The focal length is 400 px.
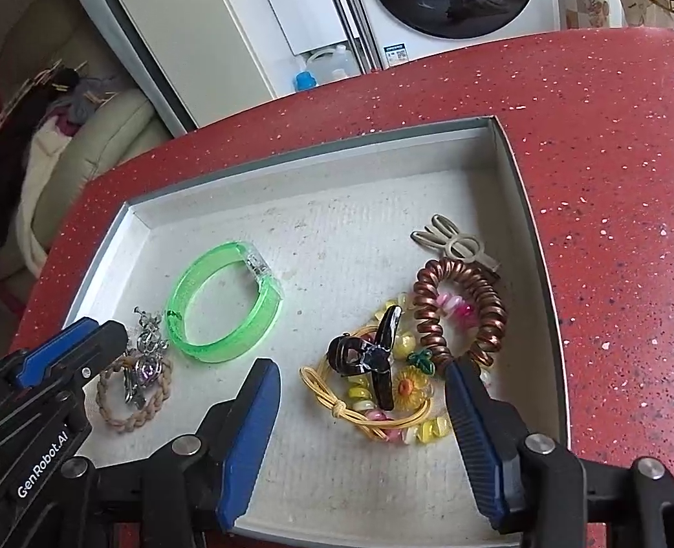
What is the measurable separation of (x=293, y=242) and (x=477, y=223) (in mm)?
108

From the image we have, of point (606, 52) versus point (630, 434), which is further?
point (606, 52)

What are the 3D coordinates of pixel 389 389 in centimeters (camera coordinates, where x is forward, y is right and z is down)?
(15.4, 2.1, 4.6)

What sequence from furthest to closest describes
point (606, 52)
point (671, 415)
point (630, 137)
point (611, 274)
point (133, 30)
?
point (133, 30), point (606, 52), point (630, 137), point (611, 274), point (671, 415)

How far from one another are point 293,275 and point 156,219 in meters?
0.156

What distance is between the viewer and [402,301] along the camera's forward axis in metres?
0.188

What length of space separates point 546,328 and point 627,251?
8.2cm

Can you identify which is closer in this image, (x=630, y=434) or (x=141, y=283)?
(x=630, y=434)

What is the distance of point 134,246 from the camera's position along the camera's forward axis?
300mm

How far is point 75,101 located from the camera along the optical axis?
894 mm

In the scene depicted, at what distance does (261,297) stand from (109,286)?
155mm

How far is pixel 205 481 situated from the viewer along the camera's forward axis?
0.073m

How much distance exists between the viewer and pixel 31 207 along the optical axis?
80.8 cm

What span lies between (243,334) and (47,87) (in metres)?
1.221

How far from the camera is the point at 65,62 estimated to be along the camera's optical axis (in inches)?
40.05

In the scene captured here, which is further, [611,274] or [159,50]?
[159,50]

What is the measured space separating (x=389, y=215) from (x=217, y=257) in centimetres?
10.7

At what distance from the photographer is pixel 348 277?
0.209m

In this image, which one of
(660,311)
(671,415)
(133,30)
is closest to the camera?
(671,415)

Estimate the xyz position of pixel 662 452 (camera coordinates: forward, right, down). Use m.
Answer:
(0.107, 0.128, 0.073)

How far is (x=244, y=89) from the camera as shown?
3.097ft

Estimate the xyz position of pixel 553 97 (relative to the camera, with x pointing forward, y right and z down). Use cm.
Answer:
(24.6, 16.1, -13.3)

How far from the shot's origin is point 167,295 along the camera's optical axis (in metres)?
0.255
